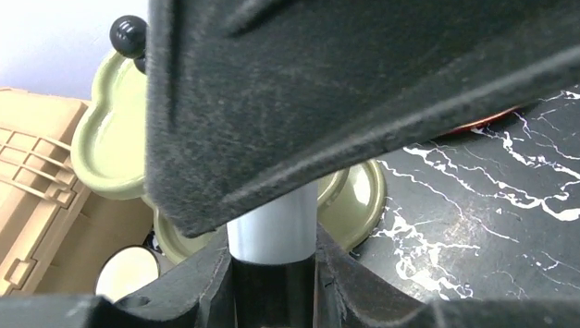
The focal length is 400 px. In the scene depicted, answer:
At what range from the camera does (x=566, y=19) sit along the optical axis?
0.042 meters

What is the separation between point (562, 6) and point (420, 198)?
0.460m

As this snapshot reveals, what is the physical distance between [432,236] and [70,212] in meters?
0.401

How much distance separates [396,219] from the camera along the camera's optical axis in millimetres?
477

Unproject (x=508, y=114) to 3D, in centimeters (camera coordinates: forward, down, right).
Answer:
(49.4, -6.1, 26.8)

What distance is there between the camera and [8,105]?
467 mm

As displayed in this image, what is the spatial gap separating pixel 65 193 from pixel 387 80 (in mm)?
448

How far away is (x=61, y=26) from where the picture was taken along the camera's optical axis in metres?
0.574

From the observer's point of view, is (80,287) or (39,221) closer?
(39,221)

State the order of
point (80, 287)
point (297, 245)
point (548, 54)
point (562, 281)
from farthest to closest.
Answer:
point (80, 287)
point (562, 281)
point (297, 245)
point (548, 54)

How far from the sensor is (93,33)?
23.91 inches

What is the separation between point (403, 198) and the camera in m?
0.487

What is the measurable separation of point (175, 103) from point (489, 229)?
0.454 m

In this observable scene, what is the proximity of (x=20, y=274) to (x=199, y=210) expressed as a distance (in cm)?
41.5

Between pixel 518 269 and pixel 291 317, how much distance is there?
1.269 feet

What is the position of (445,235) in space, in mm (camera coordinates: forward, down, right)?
(451, 81, 175)

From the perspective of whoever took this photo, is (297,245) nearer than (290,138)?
No

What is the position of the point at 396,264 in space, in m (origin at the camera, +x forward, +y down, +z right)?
(0.453, 0.115, 0.121)

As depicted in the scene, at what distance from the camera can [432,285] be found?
430 mm

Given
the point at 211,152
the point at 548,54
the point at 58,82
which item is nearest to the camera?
the point at 548,54

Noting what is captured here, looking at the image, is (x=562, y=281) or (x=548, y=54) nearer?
(x=548, y=54)

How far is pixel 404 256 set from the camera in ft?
1.488

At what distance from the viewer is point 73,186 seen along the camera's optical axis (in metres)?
0.423
